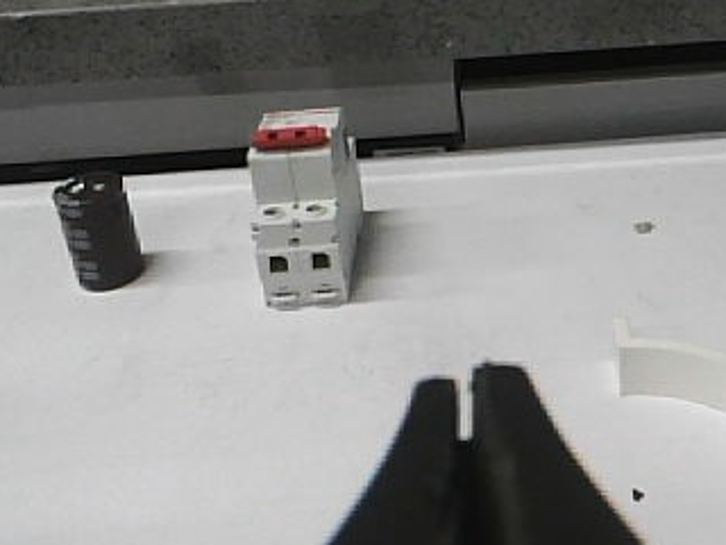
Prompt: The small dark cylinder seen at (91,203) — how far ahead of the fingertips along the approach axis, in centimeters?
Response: Approx. 34.4 centimeters.

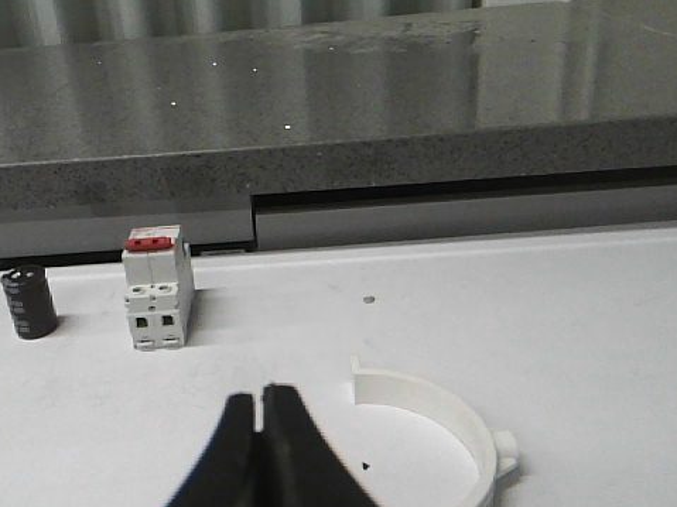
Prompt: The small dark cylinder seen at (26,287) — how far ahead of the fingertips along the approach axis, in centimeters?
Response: Approx. 34.3 centimeters.

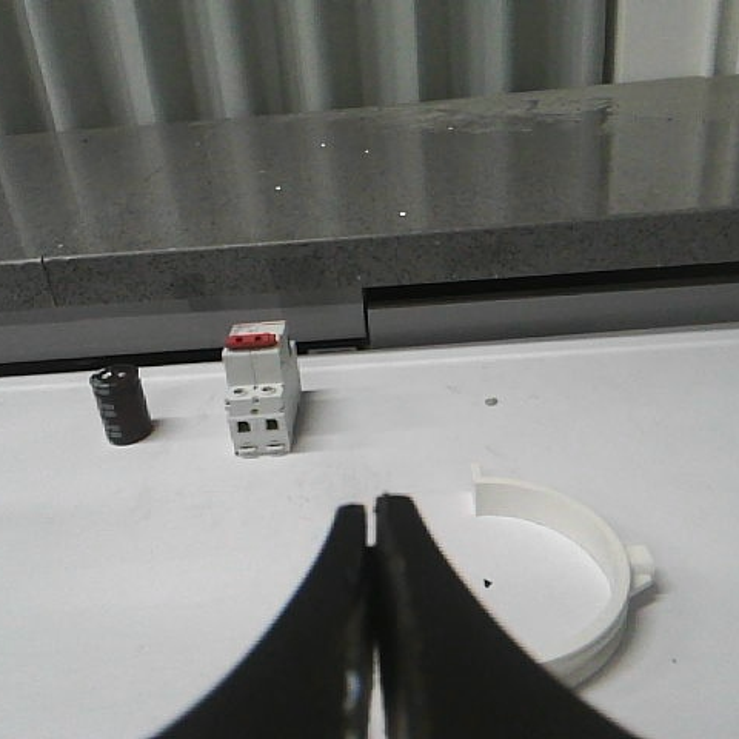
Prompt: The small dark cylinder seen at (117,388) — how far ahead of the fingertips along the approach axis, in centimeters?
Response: Approx. 34.3 centimeters.

